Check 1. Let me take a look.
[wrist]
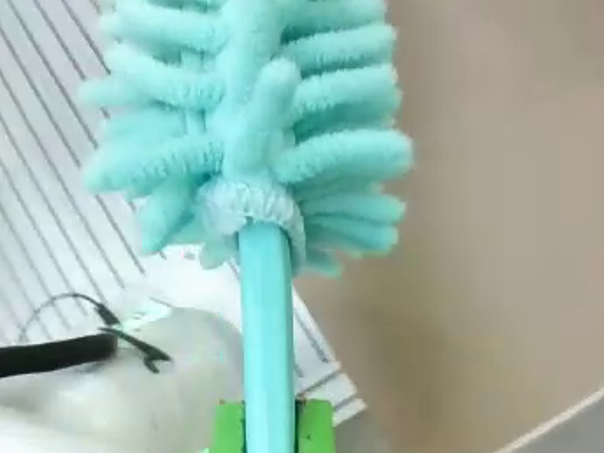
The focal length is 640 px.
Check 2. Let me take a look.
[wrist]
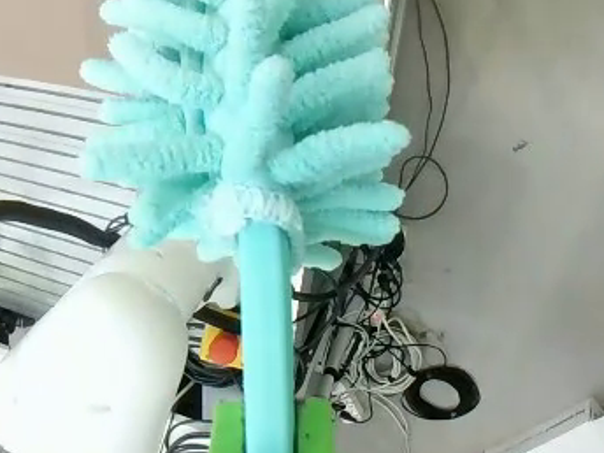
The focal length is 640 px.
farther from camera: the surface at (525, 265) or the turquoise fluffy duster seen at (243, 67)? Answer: The surface at (525, 265) is more distant.
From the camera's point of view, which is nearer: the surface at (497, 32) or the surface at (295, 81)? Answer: Closer: the surface at (295, 81)
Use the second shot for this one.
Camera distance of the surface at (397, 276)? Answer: About 161.3 cm from the camera.
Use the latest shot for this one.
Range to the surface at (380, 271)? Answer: Looks like 157.1 cm.
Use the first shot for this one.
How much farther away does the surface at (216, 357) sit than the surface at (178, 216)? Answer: by 44.1 cm
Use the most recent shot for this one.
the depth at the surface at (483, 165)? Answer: I'd say 144.1 cm.
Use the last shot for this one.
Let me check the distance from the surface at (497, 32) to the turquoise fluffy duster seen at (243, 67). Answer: I'd say 129.4 cm.
